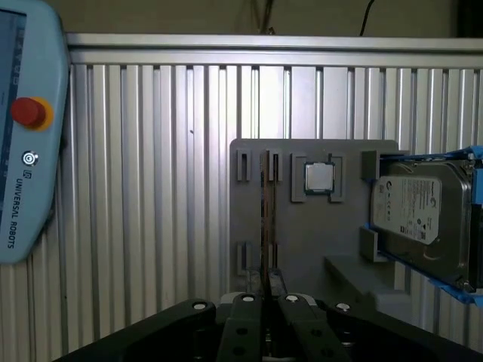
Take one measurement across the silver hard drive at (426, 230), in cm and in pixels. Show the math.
Physical size ≈ 10.0 cm
Endpoints: (426, 161), (426, 274)
Size in pixels = 274 - 161 = 113 px
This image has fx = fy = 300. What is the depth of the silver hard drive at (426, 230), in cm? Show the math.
Distance from the camera = focal length * physical size / size in pixels = 300 * 10.0 / 113 = 26.5 cm
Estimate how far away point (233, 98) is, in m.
0.36
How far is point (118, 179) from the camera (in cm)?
36.2
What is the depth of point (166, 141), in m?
0.36
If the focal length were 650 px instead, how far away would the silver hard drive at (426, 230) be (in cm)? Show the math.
Distance from the camera = focal length * physical size / size in pixels = 650 * 10.0 / 113 = 57.5 cm
